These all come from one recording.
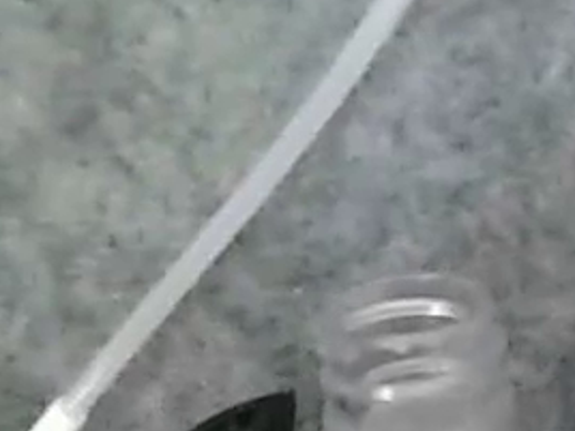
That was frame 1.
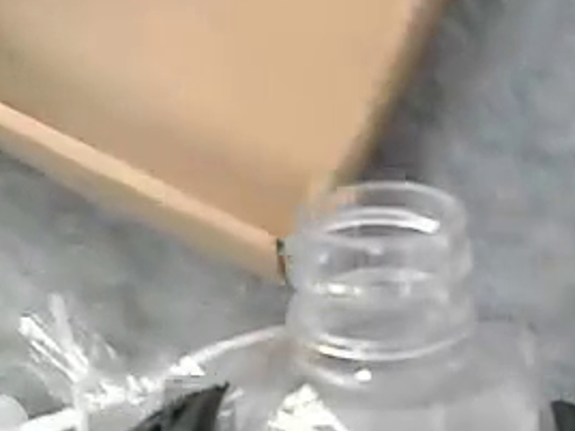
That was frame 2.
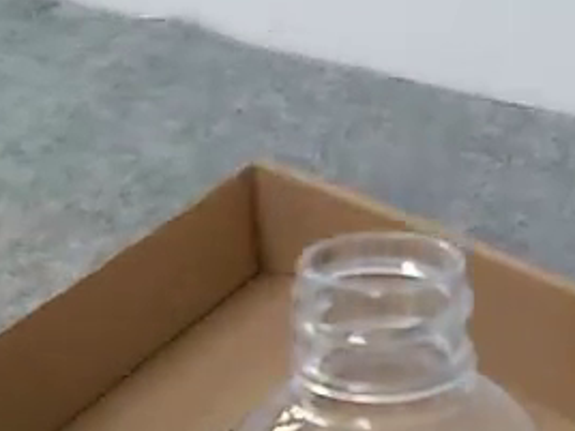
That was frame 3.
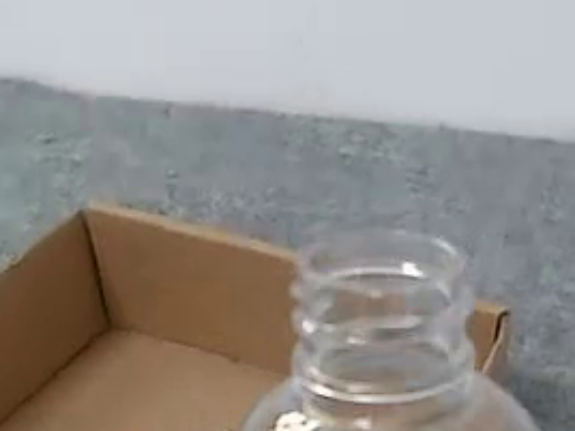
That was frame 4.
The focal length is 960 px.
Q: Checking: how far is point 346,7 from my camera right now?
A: 464 mm
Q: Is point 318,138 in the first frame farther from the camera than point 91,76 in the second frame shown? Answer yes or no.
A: no
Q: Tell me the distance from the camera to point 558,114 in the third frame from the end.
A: 281 mm
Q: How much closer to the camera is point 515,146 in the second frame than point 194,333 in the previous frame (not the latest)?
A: 108 mm
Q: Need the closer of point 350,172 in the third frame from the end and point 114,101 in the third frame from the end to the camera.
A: point 350,172 in the third frame from the end
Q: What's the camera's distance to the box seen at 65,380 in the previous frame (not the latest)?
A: 347 mm
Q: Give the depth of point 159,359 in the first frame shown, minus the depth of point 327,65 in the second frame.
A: -175 mm
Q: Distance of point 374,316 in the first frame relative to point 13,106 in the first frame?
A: 49 mm
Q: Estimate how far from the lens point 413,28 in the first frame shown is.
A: 115 mm
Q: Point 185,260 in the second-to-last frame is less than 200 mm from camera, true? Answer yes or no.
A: no
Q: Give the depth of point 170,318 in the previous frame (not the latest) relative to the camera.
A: 379 mm
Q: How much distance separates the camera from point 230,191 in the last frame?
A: 469 mm
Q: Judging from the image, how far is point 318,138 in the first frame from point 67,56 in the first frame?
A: 30 mm
